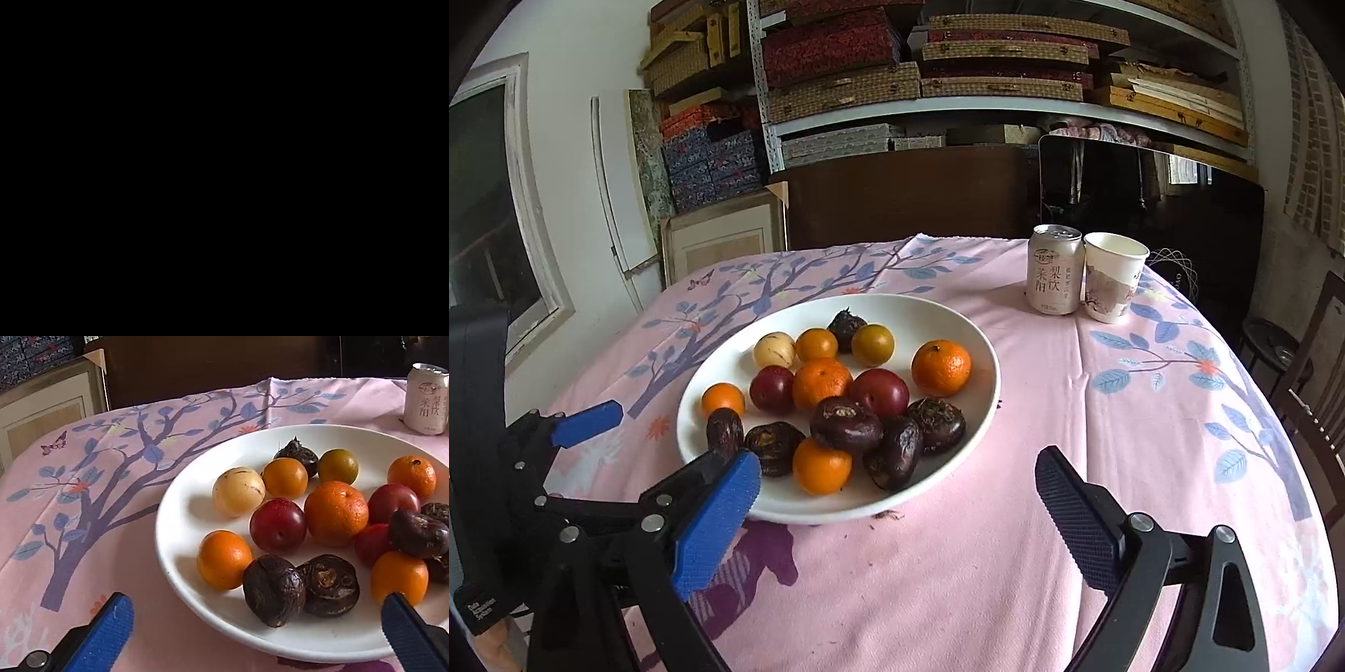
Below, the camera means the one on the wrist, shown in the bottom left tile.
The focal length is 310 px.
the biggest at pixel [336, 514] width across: 4.5cm.
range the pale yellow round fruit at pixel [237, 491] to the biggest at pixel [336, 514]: 7.8cm.
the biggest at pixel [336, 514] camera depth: 19.5cm.
